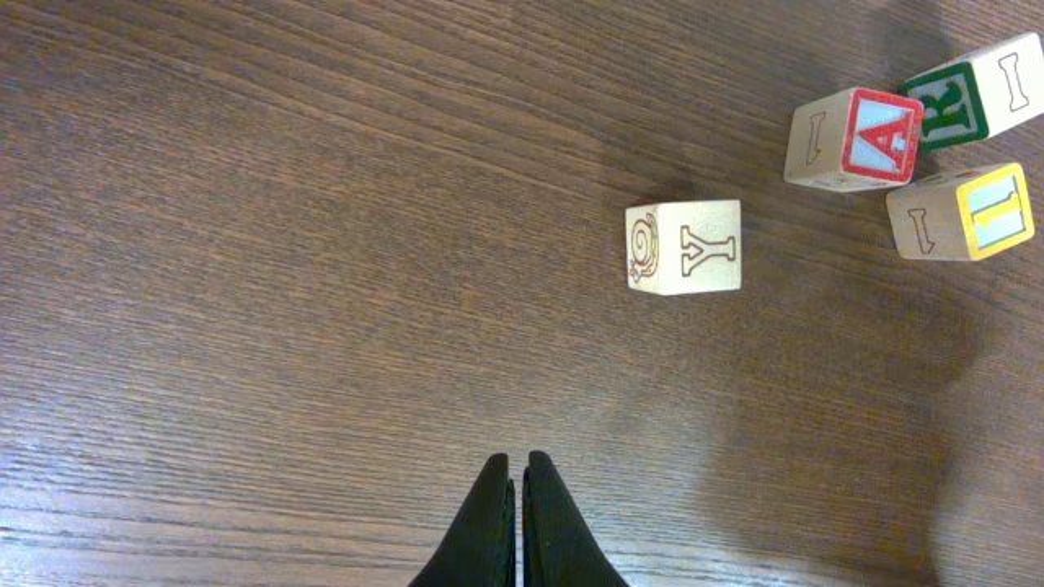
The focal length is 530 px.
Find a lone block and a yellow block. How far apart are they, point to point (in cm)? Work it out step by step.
Lone block: at (682, 245), depth ≈ 17.5 cm
Yellow block: at (969, 212), depth ≈ 19.4 cm
Gap in the image plane ≈ 11.3 cm
Depth gap = 19.4 − 17.5 = 1.9 cm
Distance = √(gap in the image plane² + depth gap²) = √(11.3² + 1.9²) = 11.5 cm
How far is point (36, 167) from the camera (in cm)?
16.6
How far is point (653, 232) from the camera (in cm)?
17.7
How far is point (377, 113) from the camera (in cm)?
18.3
